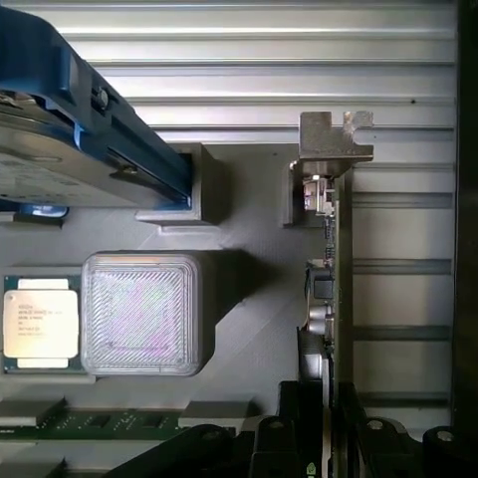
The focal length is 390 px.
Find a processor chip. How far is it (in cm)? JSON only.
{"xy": [40, 318], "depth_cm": 21.5}
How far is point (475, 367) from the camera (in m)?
0.212
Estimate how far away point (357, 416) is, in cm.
10.6
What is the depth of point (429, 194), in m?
0.233
